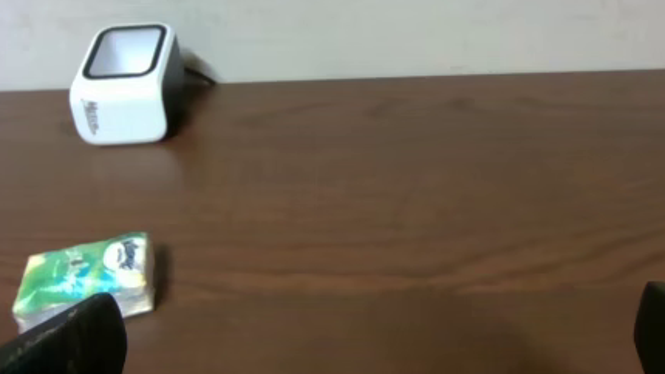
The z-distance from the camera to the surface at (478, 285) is 315 millimeters.
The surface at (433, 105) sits 525 millimeters from the camera.
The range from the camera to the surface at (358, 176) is 429 millimeters.
